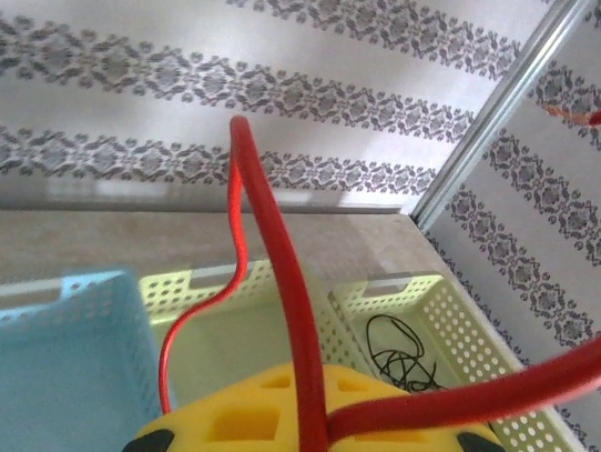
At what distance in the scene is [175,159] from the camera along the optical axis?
62.9 centimetres

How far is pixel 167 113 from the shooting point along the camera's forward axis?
0.576 meters

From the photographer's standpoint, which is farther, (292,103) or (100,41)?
(292,103)

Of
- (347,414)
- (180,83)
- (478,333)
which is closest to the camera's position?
(347,414)

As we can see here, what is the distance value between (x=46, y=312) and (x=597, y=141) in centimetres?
77.3

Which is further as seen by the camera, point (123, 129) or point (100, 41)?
point (123, 129)

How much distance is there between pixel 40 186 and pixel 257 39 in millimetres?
342

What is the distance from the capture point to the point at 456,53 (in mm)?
684

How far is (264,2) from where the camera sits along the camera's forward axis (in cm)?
52.1

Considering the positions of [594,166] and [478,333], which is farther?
[594,166]

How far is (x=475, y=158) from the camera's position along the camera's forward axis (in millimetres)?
839

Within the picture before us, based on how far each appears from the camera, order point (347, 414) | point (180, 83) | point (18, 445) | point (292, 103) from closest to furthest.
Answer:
point (347, 414), point (18, 445), point (180, 83), point (292, 103)

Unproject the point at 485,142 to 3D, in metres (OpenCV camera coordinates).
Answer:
(0.351, -0.158, 0.818)

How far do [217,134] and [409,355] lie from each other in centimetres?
40.9

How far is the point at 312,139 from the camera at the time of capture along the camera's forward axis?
701 mm

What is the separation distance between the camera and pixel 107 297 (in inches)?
17.76

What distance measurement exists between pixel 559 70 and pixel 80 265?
0.777m

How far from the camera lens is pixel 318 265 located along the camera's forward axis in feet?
2.268

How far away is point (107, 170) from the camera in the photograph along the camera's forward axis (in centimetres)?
59.9

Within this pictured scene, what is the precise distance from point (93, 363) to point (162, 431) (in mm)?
442

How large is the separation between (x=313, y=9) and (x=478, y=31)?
0.290 m

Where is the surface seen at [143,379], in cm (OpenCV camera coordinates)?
(-14.9, 14.5, 41.5)

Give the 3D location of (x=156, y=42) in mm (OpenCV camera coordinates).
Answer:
(-167, -213, 508)
